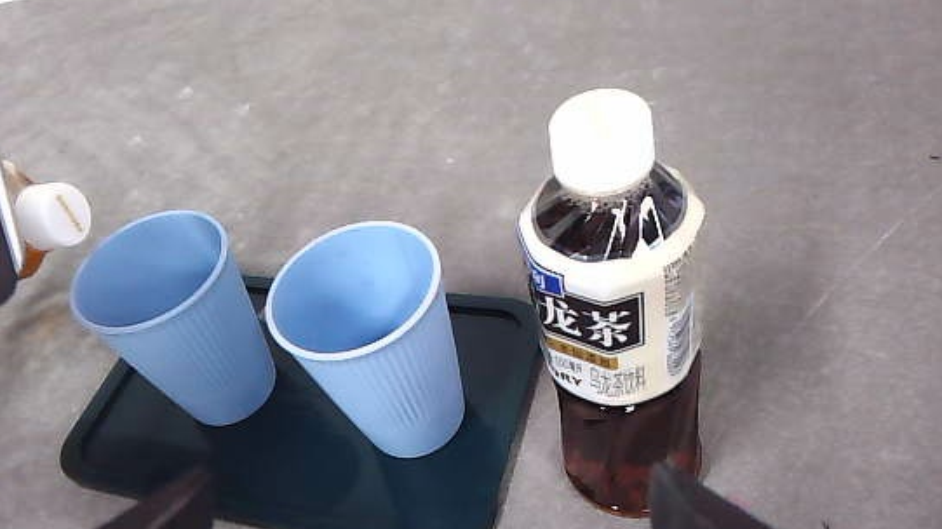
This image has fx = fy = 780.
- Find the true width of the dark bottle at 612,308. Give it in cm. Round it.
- 5 cm.
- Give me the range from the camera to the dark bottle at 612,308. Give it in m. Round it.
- 0.25 m.
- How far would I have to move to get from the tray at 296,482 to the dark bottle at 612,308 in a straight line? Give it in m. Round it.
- 0.23 m.
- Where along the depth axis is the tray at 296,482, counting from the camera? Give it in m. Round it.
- 0.41 m.
